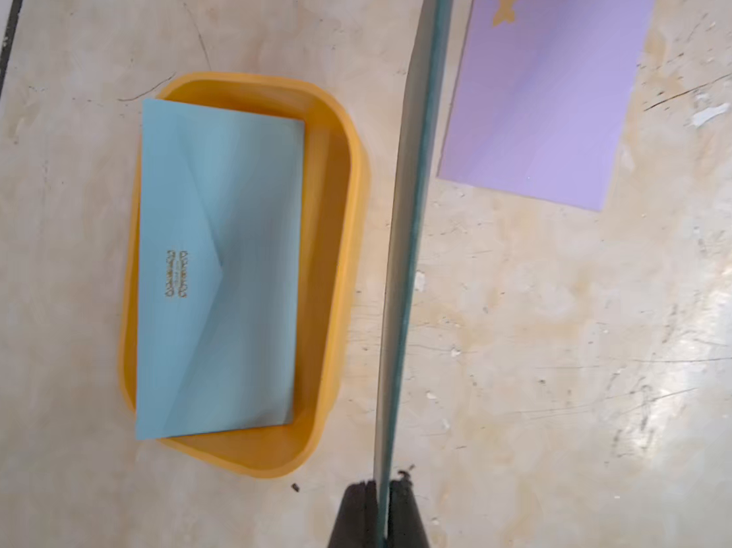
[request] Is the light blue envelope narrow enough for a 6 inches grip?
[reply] yes
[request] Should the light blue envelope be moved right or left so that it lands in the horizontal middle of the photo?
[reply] right
